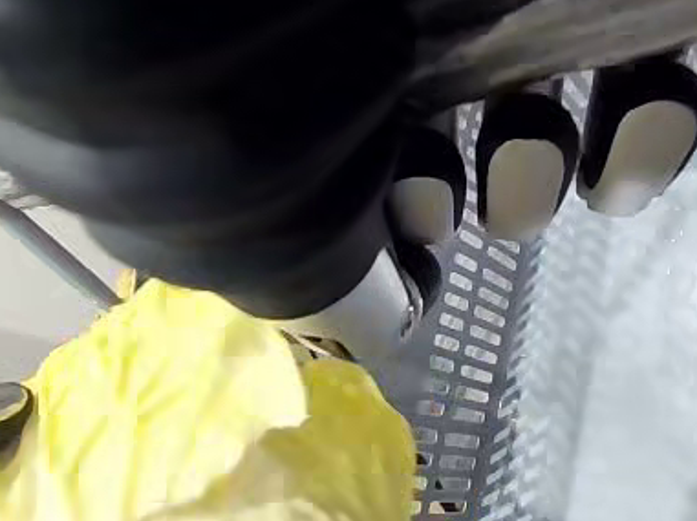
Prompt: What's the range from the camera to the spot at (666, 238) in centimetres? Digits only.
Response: 33.7

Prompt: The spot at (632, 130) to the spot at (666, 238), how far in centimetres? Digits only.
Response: 30.0

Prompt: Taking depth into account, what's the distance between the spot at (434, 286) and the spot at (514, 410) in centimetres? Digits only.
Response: 28.1

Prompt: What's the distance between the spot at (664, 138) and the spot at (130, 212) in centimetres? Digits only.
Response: 7.9

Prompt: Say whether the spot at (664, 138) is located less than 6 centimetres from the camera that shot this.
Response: no

